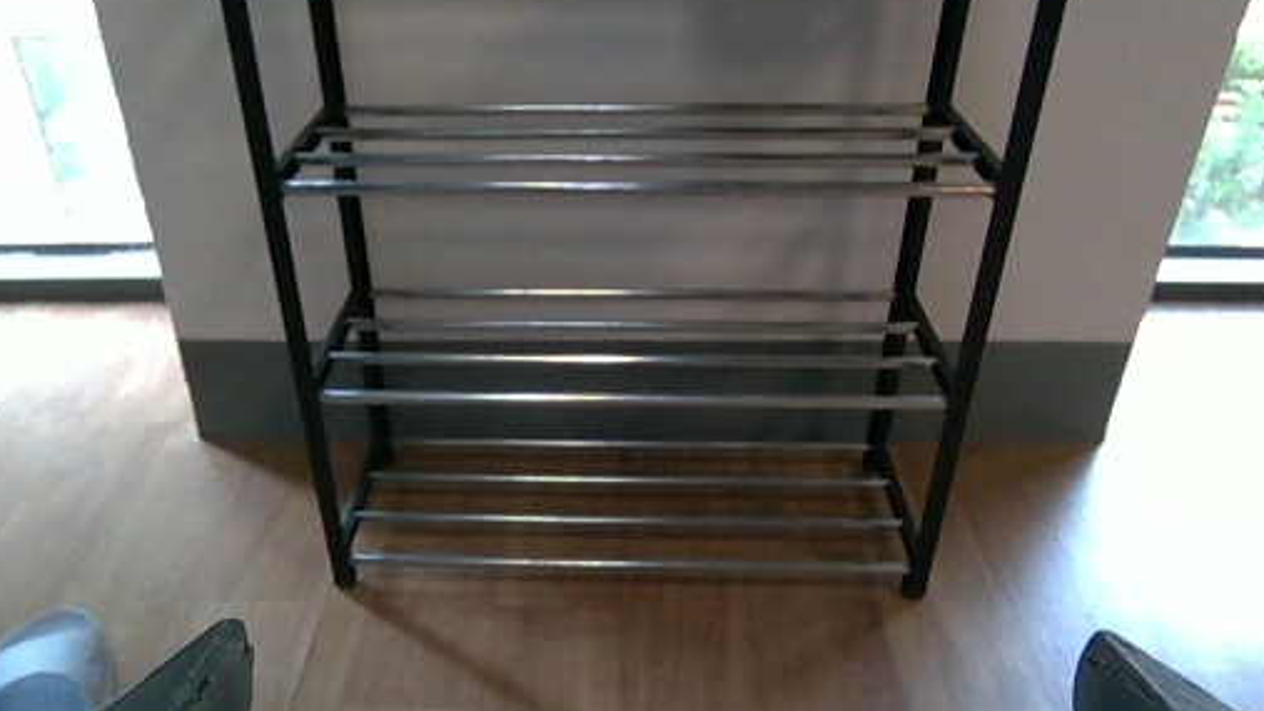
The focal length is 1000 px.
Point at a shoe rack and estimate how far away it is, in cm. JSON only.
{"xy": [746, 472], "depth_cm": 100.6}
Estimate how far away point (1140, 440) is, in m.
1.052
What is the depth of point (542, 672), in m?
0.784
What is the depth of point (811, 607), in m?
0.840
